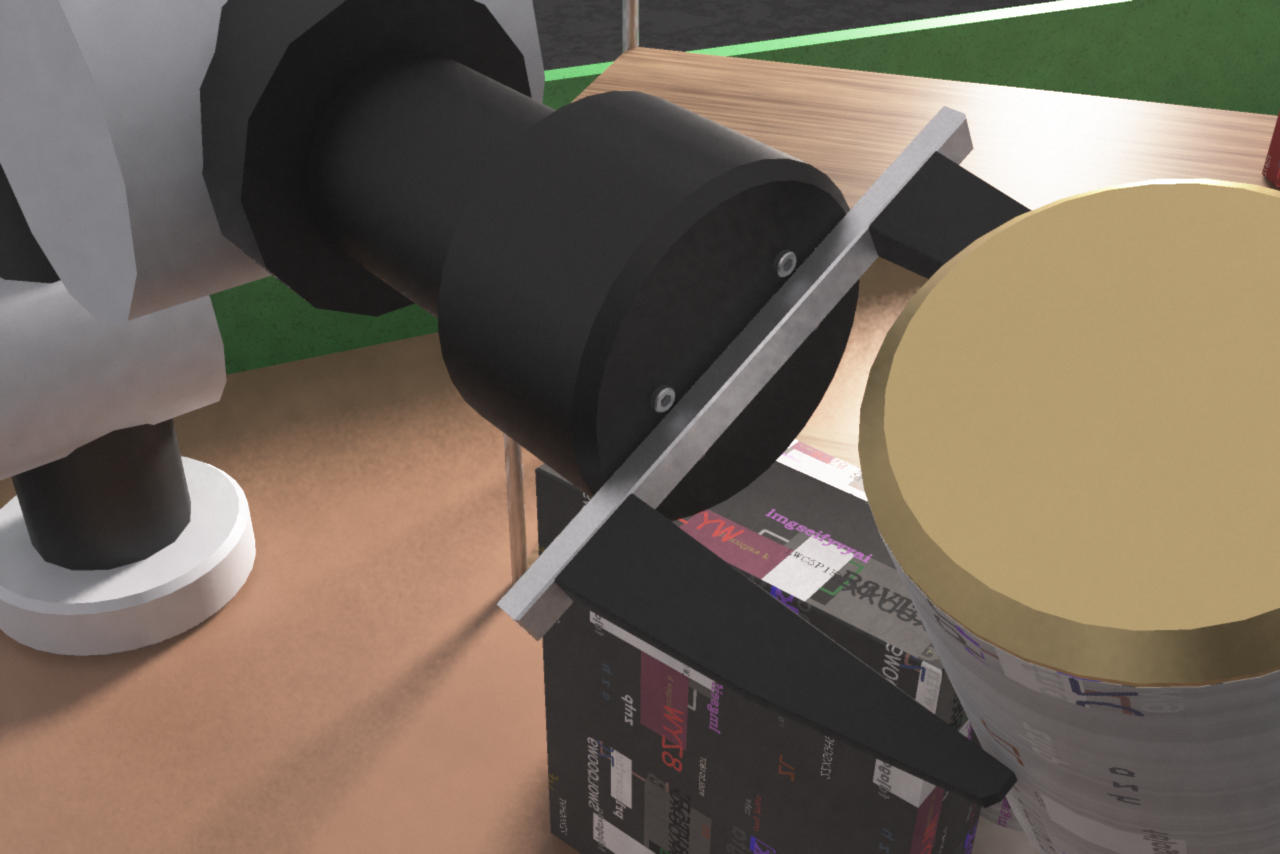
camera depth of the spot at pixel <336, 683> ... 666 millimetres
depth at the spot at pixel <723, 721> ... 474 millimetres
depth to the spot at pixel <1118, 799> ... 170 millimetres
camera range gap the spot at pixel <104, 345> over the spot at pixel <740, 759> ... 139 millimetres
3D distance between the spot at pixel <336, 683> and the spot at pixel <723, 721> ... 265 millimetres
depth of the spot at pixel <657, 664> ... 484 millimetres
